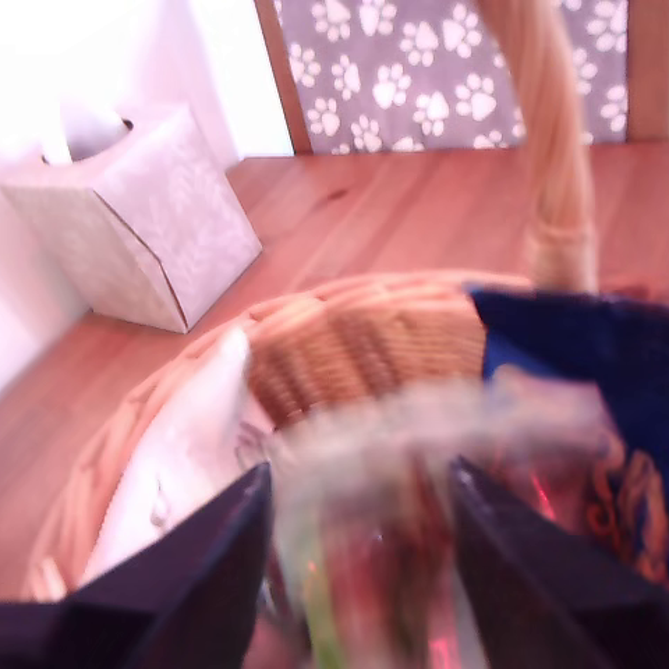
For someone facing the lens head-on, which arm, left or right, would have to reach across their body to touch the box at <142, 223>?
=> left
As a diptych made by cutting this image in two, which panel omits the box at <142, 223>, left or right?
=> right
